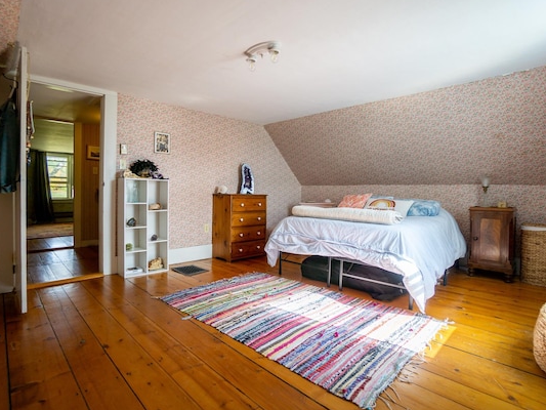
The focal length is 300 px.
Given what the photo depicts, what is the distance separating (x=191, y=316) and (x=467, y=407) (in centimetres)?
183

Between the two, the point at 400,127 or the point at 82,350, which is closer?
the point at 82,350

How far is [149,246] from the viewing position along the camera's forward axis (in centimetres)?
377

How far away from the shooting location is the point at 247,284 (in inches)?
125

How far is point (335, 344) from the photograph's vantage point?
6.48 feet

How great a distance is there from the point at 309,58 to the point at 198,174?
2.36m

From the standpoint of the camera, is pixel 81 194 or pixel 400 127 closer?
pixel 400 127

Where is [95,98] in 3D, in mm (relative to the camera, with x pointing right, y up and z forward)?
(-2197, 1312, 3594)

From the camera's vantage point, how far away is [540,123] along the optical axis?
3055mm

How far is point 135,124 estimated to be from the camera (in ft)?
11.9

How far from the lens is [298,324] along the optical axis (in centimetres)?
227

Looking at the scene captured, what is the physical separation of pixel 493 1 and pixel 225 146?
3478 millimetres

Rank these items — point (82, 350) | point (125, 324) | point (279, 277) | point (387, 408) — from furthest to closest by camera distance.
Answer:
point (279, 277) > point (125, 324) > point (82, 350) > point (387, 408)

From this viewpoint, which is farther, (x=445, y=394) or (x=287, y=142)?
(x=287, y=142)

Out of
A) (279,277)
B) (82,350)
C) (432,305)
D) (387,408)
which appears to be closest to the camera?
(387,408)

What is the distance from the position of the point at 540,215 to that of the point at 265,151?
383cm

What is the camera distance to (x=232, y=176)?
4682mm

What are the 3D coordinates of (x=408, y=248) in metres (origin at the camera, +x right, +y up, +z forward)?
(1.15, -0.37, 2.56)

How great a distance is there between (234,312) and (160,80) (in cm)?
242

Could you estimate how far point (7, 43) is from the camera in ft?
7.09

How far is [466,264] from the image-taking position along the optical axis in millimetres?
4066

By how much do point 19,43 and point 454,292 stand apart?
4.51 m

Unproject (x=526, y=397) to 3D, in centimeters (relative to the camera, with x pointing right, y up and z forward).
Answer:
(126, -96, 152)
